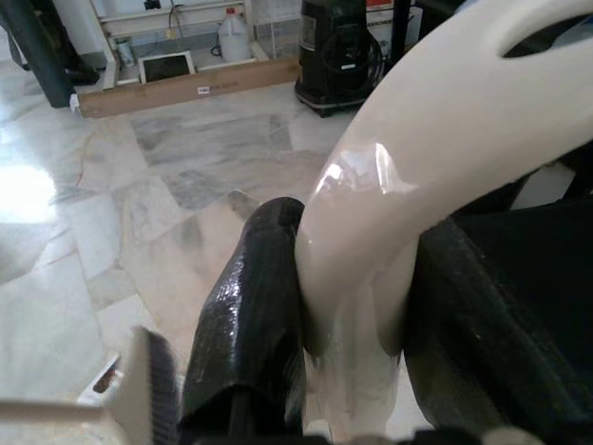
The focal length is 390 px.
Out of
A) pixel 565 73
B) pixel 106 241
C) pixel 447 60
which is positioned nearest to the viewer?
pixel 565 73

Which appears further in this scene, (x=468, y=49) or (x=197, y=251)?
(x=197, y=251)

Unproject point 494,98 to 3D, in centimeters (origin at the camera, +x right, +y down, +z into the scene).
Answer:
(3.7, -2.3, 7.2)

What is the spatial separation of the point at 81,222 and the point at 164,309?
0.458m

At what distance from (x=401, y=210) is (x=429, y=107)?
24mm

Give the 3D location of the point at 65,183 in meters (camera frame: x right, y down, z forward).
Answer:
(-0.784, -0.131, 1.295)

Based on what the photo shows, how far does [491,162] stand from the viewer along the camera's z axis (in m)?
0.074

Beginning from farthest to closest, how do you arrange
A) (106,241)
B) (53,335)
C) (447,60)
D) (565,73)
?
(106,241)
(53,335)
(447,60)
(565,73)

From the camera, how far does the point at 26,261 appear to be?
104.8 centimetres

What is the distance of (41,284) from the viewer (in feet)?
3.246

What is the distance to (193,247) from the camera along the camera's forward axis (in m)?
1.051

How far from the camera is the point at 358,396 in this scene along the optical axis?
8.2cm

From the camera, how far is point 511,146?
0.070 m

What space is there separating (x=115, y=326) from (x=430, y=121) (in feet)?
3.156

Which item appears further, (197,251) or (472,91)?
(197,251)

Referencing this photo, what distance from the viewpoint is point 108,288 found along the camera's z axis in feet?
3.179

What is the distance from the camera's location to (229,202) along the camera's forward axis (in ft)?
3.860

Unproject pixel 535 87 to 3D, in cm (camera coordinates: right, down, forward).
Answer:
(4.0, -2.3, 6.4)

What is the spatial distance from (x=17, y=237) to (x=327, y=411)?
1322mm

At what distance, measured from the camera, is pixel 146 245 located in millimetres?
1067

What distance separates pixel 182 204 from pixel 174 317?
397 mm

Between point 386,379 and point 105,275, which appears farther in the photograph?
point 105,275

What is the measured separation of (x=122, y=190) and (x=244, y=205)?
1.402ft
